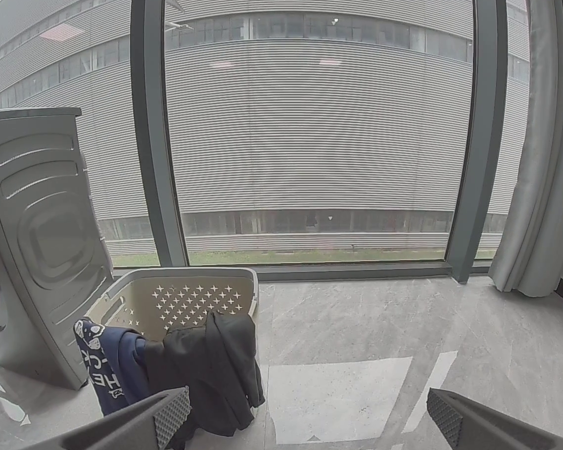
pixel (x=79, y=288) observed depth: 700 millimetres
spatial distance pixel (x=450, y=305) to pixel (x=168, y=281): 1136 millimetres
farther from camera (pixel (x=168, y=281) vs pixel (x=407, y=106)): pixel (x=407, y=106)
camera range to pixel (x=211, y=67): 1022 millimetres
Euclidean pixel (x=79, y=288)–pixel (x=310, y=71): 1188 millimetres
